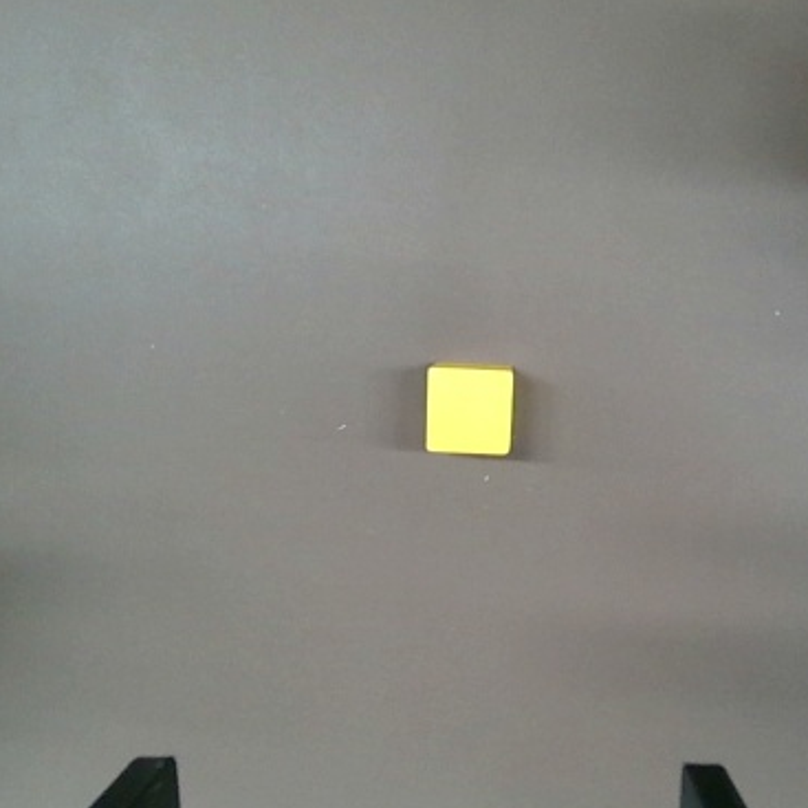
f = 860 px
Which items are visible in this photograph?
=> A yellow block, two black gripper tips and a grey surface.
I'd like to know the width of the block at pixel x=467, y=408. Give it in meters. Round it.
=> Around 0.05m across.
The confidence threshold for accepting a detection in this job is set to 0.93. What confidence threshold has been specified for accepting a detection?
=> 0.93
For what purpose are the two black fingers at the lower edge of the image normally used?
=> They are normally used to grasp and hold objects.
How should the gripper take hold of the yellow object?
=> Grip it evenly on two opposite sides.
